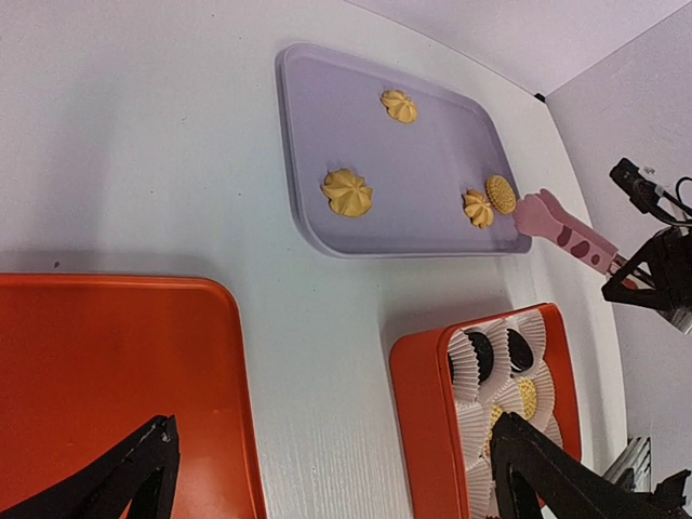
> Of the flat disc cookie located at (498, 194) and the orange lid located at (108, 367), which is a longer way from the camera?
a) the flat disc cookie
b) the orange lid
a)
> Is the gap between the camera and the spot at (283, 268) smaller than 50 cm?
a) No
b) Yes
b)
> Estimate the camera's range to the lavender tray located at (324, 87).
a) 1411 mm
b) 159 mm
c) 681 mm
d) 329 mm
d)
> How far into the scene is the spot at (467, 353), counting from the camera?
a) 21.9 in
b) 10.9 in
b)
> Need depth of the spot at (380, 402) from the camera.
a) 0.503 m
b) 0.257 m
b)
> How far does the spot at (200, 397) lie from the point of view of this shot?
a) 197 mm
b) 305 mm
a)
